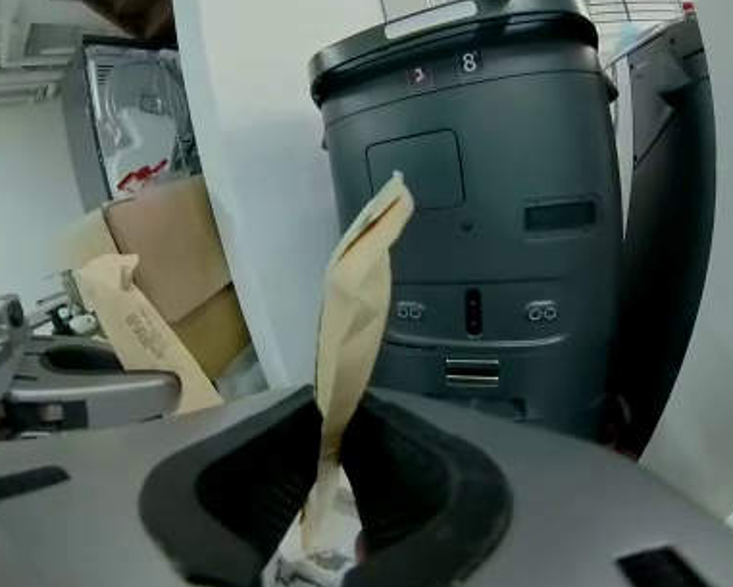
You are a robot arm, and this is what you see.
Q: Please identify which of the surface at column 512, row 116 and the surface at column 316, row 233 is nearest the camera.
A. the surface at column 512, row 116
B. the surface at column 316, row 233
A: A
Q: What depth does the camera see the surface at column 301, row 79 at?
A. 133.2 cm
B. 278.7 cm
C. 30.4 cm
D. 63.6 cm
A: D
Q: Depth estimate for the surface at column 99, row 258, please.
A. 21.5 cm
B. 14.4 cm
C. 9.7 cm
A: B
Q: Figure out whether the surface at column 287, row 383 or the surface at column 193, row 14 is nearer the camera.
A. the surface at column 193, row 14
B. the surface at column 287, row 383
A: A
